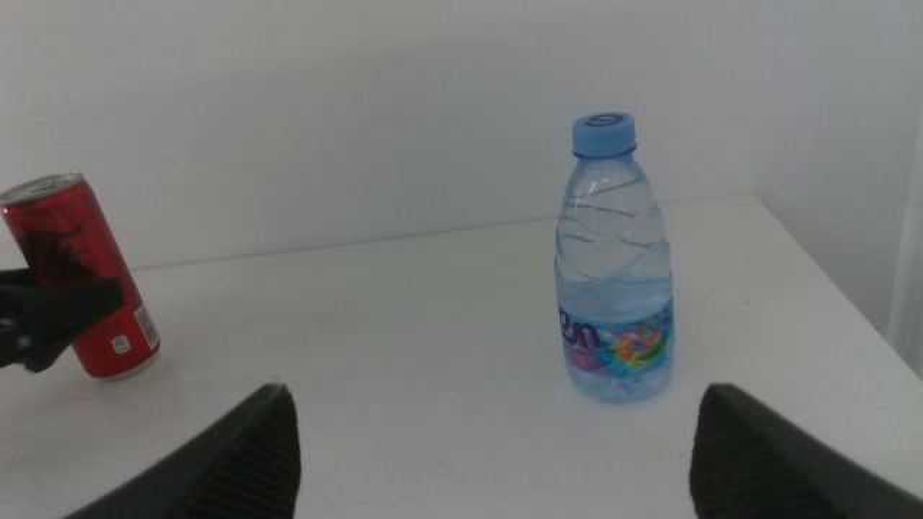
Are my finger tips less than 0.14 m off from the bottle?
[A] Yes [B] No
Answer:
B
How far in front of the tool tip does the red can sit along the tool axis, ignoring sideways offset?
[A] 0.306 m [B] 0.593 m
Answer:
A
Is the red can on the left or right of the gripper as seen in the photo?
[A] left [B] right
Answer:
A
